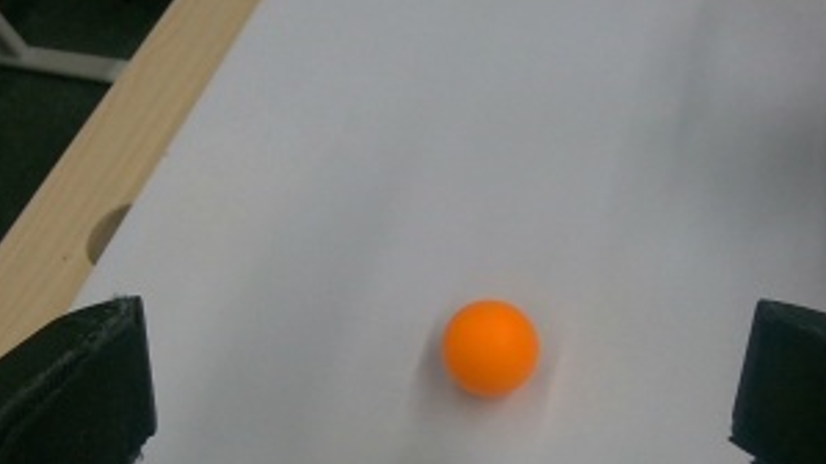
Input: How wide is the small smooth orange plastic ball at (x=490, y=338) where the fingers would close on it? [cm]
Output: 3.8
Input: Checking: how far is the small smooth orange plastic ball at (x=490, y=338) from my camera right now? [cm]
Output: 23.9
